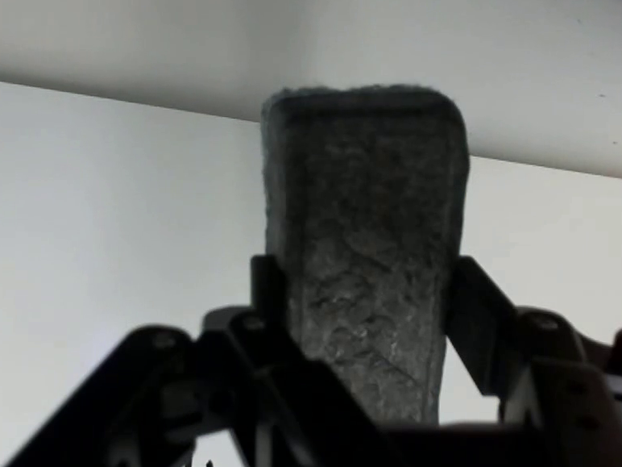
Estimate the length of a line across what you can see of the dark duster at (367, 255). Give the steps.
Actual span ~ 4.8 cm
Opposite edges: (276, 258), (458, 253)
Apparent span = sqrt((458 - 276)**2 + (258 - 253)**2) = 182 px
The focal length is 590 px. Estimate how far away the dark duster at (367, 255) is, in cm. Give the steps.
Depth = focal length * actual span / apparent span = 590 * 4.8 / 182 = 15.6 cm
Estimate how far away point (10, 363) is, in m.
0.308
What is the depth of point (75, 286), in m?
0.335
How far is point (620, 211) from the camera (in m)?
0.448
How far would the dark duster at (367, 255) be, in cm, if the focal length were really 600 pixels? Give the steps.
Depth = focal length * actual span / apparent span = 600 * 4.8 / 182 = 15.8 cm
